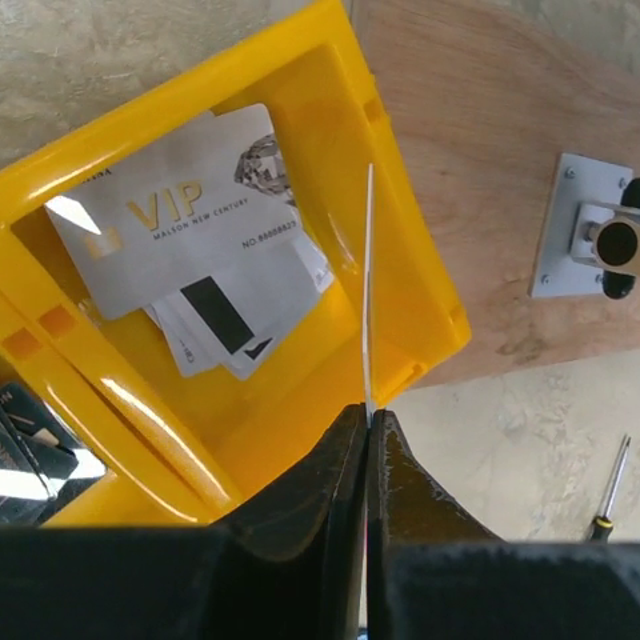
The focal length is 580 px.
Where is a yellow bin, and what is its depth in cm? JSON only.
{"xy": [228, 430], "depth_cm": 26.4}
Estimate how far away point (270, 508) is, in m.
0.082
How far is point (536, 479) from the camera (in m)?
0.526
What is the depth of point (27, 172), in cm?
13.0
